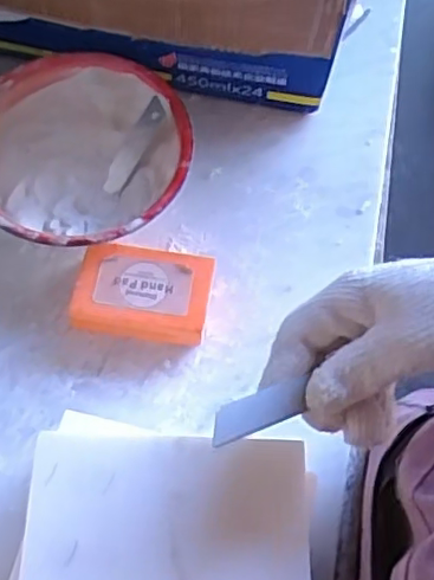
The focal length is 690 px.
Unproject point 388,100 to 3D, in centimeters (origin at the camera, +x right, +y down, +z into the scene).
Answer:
(14.7, -16.4, 59.2)

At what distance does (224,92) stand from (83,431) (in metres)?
0.31

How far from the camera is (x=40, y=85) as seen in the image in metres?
0.53

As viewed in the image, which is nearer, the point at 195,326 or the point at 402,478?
the point at 402,478

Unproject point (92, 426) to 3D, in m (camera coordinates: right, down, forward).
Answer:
(-0.073, 0.078, 0.405)

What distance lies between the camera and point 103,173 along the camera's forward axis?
51.5cm

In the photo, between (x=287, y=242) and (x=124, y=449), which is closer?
(x=124, y=449)

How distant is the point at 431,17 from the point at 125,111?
48.98 inches

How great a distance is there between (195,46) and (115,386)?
26.0cm

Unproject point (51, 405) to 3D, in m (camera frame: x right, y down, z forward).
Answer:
(-0.113, 0.077, 0.470)

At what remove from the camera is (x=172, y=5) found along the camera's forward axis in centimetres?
48.1

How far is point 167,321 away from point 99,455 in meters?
0.11

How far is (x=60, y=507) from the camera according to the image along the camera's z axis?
38.0cm

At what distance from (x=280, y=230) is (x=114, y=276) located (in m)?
0.14

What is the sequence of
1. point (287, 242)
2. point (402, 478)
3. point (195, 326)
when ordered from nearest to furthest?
1. point (402, 478)
2. point (195, 326)
3. point (287, 242)

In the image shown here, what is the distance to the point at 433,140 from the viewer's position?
1457 mm

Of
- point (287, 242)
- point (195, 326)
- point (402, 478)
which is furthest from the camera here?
point (287, 242)

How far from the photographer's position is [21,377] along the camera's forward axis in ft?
1.56

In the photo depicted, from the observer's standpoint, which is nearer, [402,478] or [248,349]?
[402,478]

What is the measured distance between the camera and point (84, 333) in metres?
0.49

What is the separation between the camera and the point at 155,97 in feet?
1.68

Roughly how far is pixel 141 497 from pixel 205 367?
0.397 feet

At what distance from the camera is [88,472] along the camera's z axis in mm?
390
